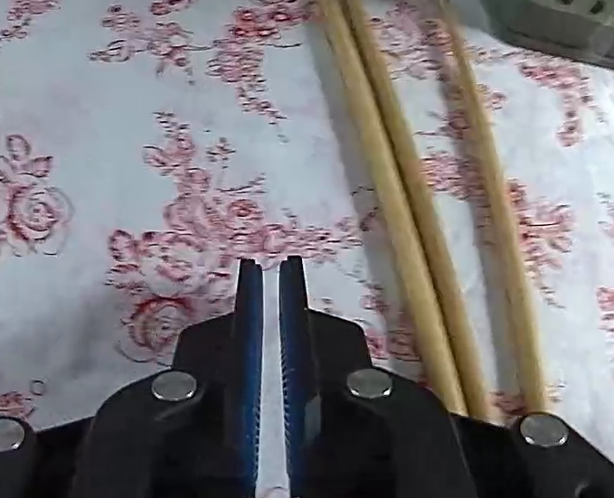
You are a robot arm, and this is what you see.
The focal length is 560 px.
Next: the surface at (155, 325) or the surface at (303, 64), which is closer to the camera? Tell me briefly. The surface at (155, 325) is closer to the camera.
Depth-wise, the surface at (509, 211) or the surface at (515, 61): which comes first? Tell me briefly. Pretty sure it's the surface at (509, 211).
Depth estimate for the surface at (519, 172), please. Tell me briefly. Somewhere near 185 millimetres.
